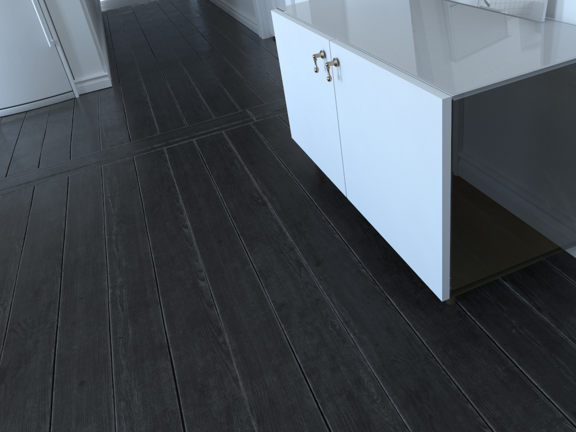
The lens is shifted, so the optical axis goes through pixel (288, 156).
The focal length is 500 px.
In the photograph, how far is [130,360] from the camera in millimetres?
1510

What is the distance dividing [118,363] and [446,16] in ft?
19.7

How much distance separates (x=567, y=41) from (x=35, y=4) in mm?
6982

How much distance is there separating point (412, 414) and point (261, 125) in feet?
6.14

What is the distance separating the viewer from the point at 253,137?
2.73 meters

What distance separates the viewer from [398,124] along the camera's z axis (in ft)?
4.28

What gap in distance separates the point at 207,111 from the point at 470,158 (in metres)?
6.83

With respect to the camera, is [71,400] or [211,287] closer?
[71,400]

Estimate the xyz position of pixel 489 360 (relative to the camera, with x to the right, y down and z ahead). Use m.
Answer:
(0.54, 0.55, 1.33)

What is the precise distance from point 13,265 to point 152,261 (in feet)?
1.99

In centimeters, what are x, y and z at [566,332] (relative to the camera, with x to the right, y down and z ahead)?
(77, 49, 137)

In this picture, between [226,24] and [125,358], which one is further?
[226,24]

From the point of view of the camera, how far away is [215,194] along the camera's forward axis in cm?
227

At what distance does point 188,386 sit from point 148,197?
3.65 feet

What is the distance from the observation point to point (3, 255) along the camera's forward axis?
210cm

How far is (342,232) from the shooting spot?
74.6 inches

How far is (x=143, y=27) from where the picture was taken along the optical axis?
5.61 m

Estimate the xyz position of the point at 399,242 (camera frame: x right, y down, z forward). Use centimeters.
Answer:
(34, 26, 153)

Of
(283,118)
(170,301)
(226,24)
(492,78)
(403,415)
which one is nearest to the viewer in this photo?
(403,415)

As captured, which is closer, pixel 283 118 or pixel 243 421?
pixel 243 421

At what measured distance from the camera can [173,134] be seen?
292 centimetres

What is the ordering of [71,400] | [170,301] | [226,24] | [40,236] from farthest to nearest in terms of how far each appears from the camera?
[226,24] > [40,236] > [170,301] > [71,400]

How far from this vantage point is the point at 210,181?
7.80ft
